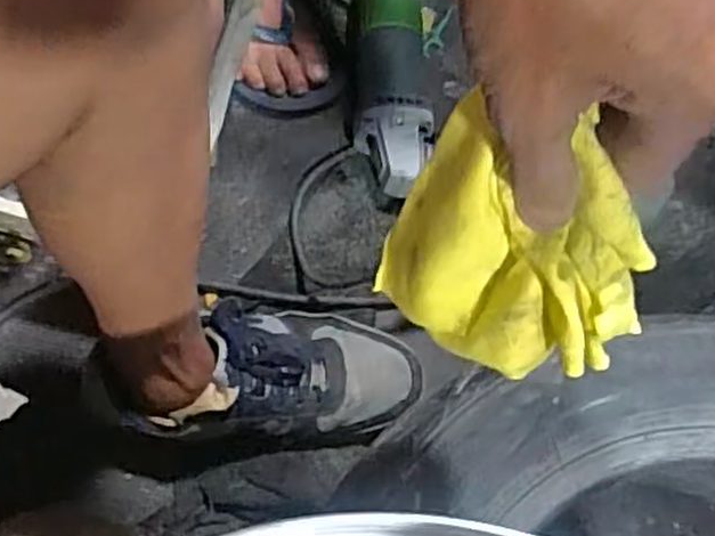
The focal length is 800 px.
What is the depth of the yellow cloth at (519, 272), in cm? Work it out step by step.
Edges: (477, 92), (479, 366)
Actual size ≈ 10.3 cm
Apparent size = √((479 − 477)² + (366 − 92)²) = 274 px
Distance = focal length × actual size / apparent size = 800 × 10.3 / 274 = 30.1 cm
